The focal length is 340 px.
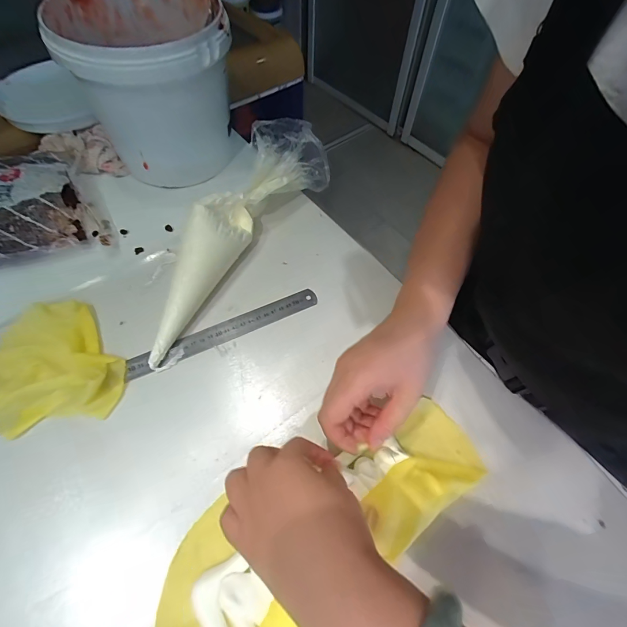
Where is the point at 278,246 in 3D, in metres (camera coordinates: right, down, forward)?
(-0.048, -0.093, 0.481)

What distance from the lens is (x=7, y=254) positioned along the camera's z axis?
42.0cm

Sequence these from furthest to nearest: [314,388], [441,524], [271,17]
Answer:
[271,17], [314,388], [441,524]

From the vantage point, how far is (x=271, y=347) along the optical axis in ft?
1.312

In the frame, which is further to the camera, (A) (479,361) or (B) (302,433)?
(A) (479,361)

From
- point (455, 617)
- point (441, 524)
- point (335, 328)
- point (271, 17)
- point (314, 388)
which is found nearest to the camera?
point (455, 617)

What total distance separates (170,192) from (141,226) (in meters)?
0.075

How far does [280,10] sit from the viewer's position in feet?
6.521

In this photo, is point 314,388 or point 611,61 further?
point 314,388

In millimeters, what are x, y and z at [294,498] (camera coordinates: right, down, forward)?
(-11, 112, 208)

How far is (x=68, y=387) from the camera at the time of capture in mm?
358

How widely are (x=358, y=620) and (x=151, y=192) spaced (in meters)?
0.557

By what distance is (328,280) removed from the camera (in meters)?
0.449

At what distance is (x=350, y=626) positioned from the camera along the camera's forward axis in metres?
0.160

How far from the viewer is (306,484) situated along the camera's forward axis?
21.2cm

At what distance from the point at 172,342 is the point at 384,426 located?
24.4 cm

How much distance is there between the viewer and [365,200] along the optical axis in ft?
6.741

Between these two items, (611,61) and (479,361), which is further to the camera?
(479,361)

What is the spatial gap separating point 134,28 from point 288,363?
0.502 m

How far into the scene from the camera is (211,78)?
0.429 meters

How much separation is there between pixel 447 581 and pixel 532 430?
170 mm

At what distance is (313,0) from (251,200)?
2.496 metres

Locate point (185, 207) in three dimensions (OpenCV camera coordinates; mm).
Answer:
(-190, -157, 512)
